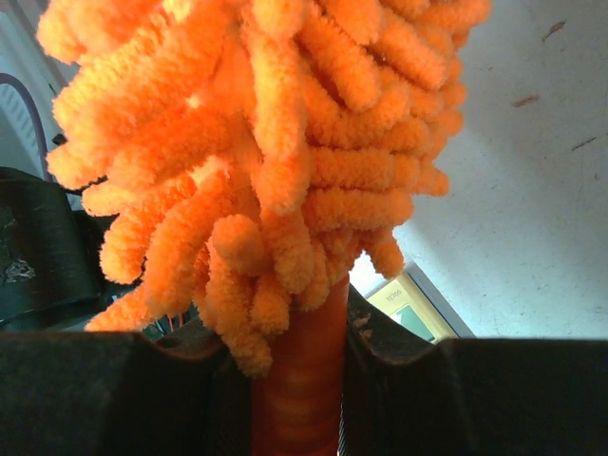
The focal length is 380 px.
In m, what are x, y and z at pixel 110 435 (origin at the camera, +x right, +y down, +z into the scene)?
(-0.016, 0.017, 0.032)

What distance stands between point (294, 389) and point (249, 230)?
43 mm

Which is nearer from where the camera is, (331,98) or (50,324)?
(331,98)

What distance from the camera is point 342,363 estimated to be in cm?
8.9

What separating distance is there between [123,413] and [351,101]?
0.056 m

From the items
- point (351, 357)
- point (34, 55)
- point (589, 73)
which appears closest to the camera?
point (351, 357)

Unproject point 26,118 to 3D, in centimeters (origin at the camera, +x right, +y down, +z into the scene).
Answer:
(-27.0, -11.1, 36.4)

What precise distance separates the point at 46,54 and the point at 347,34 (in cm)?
39.4

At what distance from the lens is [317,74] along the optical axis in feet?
0.219

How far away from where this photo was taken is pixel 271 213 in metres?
0.065

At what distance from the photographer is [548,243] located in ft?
0.625

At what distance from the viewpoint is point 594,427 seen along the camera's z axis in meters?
0.031

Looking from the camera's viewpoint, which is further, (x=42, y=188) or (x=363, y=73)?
(x=42, y=188)

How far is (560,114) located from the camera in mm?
182

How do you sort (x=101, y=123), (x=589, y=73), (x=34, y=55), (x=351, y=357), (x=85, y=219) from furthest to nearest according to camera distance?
(x=34, y=55), (x=85, y=219), (x=589, y=73), (x=351, y=357), (x=101, y=123)

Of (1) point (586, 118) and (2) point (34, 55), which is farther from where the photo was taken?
(2) point (34, 55)

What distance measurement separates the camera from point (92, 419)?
3.1 centimetres

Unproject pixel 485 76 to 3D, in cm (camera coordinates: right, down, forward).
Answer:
(9.5, -8.1, 19.4)

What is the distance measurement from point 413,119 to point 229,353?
5.8 cm

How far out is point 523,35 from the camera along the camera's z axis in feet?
0.606

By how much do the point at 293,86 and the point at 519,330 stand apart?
0.198 metres

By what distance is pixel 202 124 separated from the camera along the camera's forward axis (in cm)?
6.3

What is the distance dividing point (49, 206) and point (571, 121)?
26.5 cm
